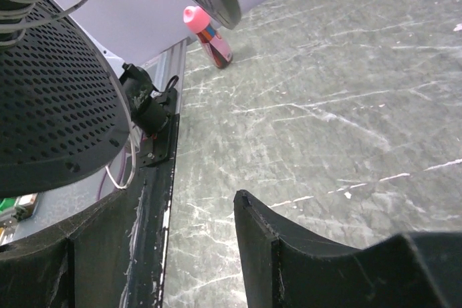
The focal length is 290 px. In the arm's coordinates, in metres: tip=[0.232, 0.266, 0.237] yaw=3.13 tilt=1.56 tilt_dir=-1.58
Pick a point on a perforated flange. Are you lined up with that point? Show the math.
Perforated flange: pixel (5, 101)
Where the gripper would land if lowered straight down: (181, 195)
Gap right in the image ≈ -0.003 m
Gap up in the image ≈ -0.015 m (measured in the arm's xy plane; from this camera angle, the point appears above the landing spot)
Image right, in the arm's axes = (cos(yaw), sin(yaw)) = (cos(3.13), sin(3.13)) = (-1.000, 0.012)
Image up, in the arm's axes = (-sin(yaw), cos(yaw)) = (-0.012, -1.000)
Move = gap right · image right + gap up · image up = -0.003 · (-1.000, 0.012) + (-0.015) · (-0.012, -1.000) = (0.003, 0.015) m
Target = tip + move = (0.232, 0.266) + (0.003, 0.015) = (0.235, 0.281) m
Distance to move = √(0.003² + 0.015²) = 0.015 m
Lined up (within 0.02 m)? 0.015 < 0.02, so yes
